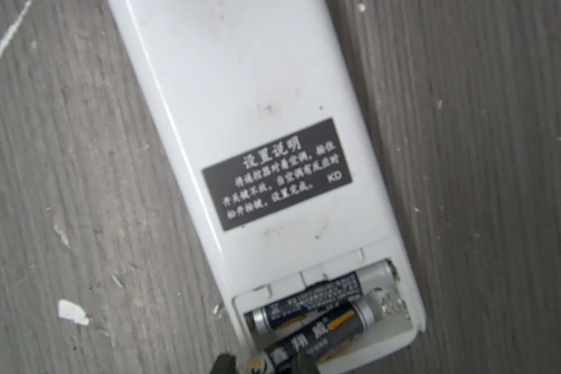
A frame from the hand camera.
### Facing the camera, which way do I nudge the open remote control at [221, 68] so it gets nearer the seated battery at [309, 301], my left or right?
Left

### Reading the image from its right edge, does the seated battery at [309, 301] come later than the open remote control at [221, 68]?
No

